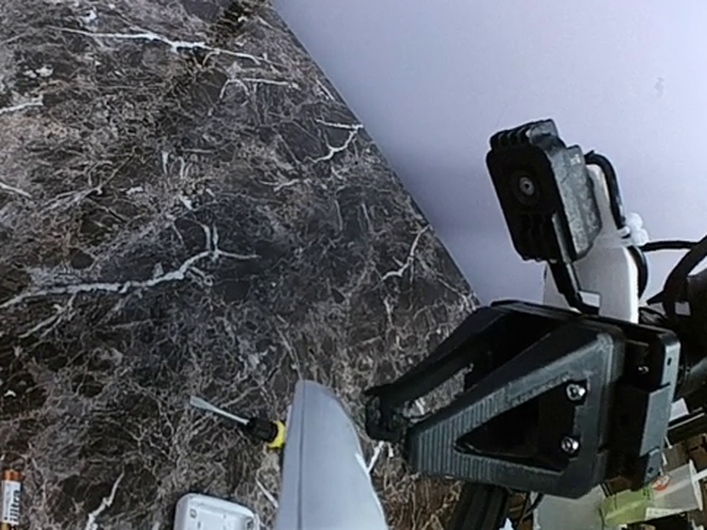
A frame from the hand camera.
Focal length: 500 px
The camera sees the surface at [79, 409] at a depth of 9.6in.
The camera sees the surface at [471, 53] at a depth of 27.0in.
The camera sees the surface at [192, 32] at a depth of 19.9in.
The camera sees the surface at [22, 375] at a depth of 9.0in.
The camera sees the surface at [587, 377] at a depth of 6.4in.
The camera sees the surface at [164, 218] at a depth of 14.2in.
